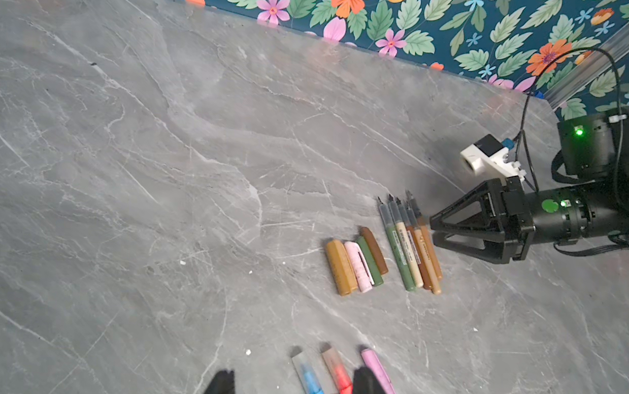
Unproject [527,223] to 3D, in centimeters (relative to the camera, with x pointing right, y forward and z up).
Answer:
(22.3, 37.2, -2.7)

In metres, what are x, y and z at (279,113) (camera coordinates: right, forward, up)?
(-0.052, 0.489, 0.113)

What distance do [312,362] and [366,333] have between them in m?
0.071

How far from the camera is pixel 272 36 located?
1.874 feet

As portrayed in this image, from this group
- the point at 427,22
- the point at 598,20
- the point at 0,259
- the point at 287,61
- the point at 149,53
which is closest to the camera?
the point at 0,259

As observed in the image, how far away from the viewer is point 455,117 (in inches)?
25.99

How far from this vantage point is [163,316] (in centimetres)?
30.8

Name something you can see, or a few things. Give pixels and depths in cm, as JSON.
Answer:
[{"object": "uncapped pens", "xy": [408, 250], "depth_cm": 44.7}]

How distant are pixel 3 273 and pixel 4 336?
0.050 meters

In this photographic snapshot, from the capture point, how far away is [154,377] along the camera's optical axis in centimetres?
28.4

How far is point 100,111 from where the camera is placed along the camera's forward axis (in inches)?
15.02

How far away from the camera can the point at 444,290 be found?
1.475ft

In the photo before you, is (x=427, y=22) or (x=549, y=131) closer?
(x=427, y=22)

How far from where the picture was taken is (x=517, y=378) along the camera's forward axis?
0.428 m

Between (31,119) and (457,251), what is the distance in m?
0.544

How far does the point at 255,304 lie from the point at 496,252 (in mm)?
305

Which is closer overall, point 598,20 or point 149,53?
point 149,53

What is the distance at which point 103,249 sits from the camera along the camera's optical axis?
315 millimetres
